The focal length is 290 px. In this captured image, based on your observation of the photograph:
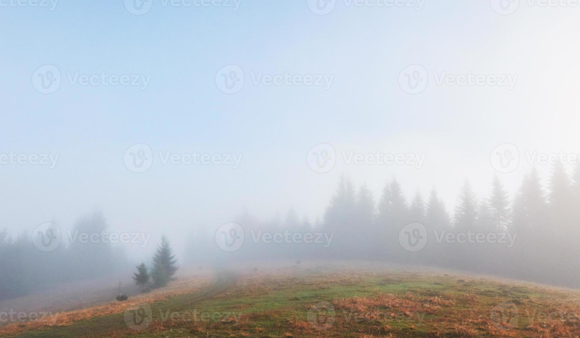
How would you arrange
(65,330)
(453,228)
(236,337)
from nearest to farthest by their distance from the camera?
(236,337) < (65,330) < (453,228)

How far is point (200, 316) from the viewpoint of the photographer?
2191cm

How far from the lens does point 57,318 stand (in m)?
24.9

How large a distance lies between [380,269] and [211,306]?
33.4 meters

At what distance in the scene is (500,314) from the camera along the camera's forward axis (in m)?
19.0

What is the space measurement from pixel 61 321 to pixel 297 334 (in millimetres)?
21018

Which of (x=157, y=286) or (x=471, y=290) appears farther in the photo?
(x=157, y=286)

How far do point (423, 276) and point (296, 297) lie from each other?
21.6 m

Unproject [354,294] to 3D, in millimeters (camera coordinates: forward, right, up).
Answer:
(26906, 6013, -11657)

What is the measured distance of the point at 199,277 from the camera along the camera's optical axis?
58906mm

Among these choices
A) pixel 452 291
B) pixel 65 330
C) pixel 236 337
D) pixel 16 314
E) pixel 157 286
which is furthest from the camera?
pixel 157 286

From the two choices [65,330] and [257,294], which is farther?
[257,294]

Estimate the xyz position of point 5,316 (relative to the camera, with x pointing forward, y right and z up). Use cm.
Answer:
(3369, -3314, -1716)

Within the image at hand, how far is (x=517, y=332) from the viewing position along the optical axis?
15562mm

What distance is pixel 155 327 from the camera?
768 inches

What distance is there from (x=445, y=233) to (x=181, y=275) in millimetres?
62468

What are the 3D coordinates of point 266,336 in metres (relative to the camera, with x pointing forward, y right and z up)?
(16.36, -1.32, -9.45)

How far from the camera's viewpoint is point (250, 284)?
38.9 meters

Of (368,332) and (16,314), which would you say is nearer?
(368,332)

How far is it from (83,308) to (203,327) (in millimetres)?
25223

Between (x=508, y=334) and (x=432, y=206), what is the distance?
58.8 meters

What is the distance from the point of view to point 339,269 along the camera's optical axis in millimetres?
51031

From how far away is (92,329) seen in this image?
69.9ft
